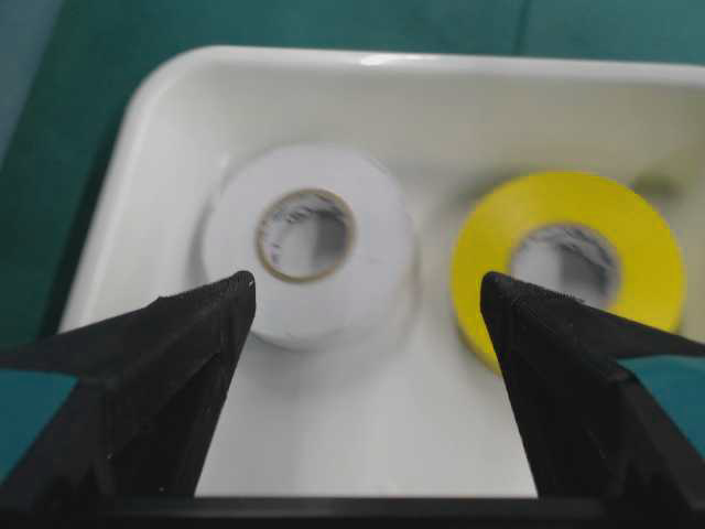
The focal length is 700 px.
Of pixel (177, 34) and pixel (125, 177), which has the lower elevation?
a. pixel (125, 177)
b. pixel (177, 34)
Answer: b.
